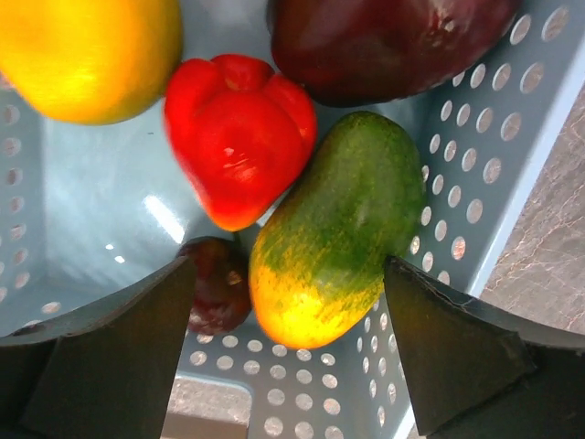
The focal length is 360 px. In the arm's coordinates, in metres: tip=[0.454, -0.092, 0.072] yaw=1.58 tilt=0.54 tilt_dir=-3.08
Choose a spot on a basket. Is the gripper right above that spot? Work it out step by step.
Basket: pixel (101, 208)
Spot straight below the gripper: (288, 261)
Gap right in the picture ≈ -0.105 m
Gap up in the picture ≈ 0.006 m
Picture right, in the arm's axes = (cos(yaw), sin(yaw)) = (cos(1.58), sin(1.58)) = (-0.009, 1.000)
Picture up, in the arm's axes = (-sin(yaw), cos(yaw)) = (-1.000, -0.009)
Move = gap right · picture right + gap up · picture up = -0.105 · (-0.009, 1.000) + 0.006 · (-1.000, -0.009) = (-0.005, -0.105) m
New position = tip + move = (0.454, -0.092) + (-0.005, -0.105) = (0.449, -0.197) m
Distance to move = √((-0.005)² + (-0.105)²) = 0.105 m
Lined up (within 0.02 m)? 0.105 ≥ 0.02, so no
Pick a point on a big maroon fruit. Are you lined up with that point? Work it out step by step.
Big maroon fruit: pixel (356, 52)
Spot straight below the gripper: (288, 261)
Gap right in the picture ≈ 0.023 m
Gap up in the picture ≈ 0.079 m
Picture right, in the arm's axes = (cos(yaw), sin(yaw)) = (cos(1.58), sin(1.58)) = (-0.009, 1.000)
Picture up, in the arm's axes = (-sin(yaw), cos(yaw)) = (-1.000, -0.009)
Move = gap right · picture right + gap up · picture up = 0.023 · (-0.009, 1.000) + 0.079 · (-1.000, -0.009) = (-0.079, 0.022) m
New position = tip + move = (0.454, -0.092) + (-0.079, 0.022) = (0.375, -0.070) m
Distance to move = √((-0.079)² + 0.022²) = 0.082 m
Lined up (within 0.02 m)? 0.082 ≥ 0.02, so no
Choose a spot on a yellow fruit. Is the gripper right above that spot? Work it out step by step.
Yellow fruit: pixel (88, 61)
Spot straight below the gripper: (288, 261)
Gap right in the picture ≈ -0.065 m
Gap up in the picture ≈ 0.077 m
Picture right, in the arm's axes = (cos(yaw), sin(yaw)) = (cos(1.58), sin(1.58)) = (-0.009, 1.000)
Picture up, in the arm's axes = (-sin(yaw), cos(yaw)) = (-1.000, -0.009)
Move = gap right · picture right + gap up · picture up = -0.065 · (-0.009, 1.000) + 0.077 · (-1.000, -0.009) = (-0.076, -0.066) m
New position = tip + move = (0.454, -0.092) + (-0.076, -0.066) = (0.378, -0.158) m
Distance to move = √((-0.076)² + (-0.066)²) = 0.101 m
Lined up (within 0.02 m)? 0.101 ≥ 0.02, so no
